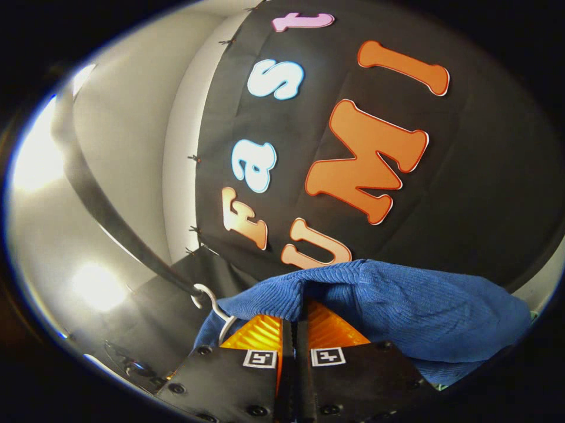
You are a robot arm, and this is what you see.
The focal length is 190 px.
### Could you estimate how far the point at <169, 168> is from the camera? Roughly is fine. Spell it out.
one hundred ten centimetres

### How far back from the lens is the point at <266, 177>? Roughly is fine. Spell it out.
seventy-eight centimetres

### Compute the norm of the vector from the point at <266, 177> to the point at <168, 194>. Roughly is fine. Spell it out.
eighty-four centimetres

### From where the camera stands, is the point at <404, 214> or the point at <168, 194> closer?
the point at <404, 214>

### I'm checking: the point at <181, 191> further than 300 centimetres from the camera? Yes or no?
no

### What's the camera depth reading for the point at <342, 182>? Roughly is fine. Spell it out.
sixty-one centimetres

